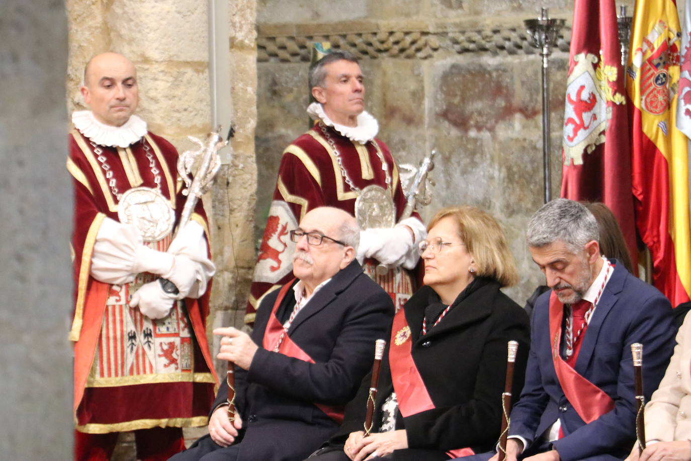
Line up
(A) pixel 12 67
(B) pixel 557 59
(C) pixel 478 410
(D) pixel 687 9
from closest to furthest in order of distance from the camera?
(A) pixel 12 67 < (C) pixel 478 410 < (D) pixel 687 9 < (B) pixel 557 59

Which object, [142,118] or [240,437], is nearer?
[240,437]

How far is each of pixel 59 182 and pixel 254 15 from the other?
24.6 feet

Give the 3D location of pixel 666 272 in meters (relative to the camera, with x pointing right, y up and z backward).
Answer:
(1.27, -0.16, -8.20)

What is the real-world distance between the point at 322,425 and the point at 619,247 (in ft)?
3.68

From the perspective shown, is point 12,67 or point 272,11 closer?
point 12,67

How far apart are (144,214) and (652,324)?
2.70m

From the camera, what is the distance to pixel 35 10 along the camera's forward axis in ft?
6.55

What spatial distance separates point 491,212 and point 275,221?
10.8ft

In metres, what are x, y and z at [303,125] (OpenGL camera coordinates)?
(-0.24, 0.61, -12.03)

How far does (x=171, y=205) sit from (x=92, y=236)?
55 cm

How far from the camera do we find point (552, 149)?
11225 millimetres

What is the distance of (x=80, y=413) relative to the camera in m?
7.59

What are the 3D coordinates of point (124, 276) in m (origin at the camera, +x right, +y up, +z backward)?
(-0.81, -0.17, -7.65)

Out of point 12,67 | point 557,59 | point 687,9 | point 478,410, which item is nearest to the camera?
point 12,67

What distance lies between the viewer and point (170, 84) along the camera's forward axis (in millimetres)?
8690

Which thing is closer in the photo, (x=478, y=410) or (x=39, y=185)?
(x=39, y=185)

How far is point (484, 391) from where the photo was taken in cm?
607

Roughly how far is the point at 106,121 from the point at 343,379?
1793 mm

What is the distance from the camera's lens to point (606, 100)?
8.37m

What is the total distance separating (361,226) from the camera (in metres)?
8.50

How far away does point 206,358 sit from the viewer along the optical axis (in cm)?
804

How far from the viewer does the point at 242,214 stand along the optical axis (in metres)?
9.21
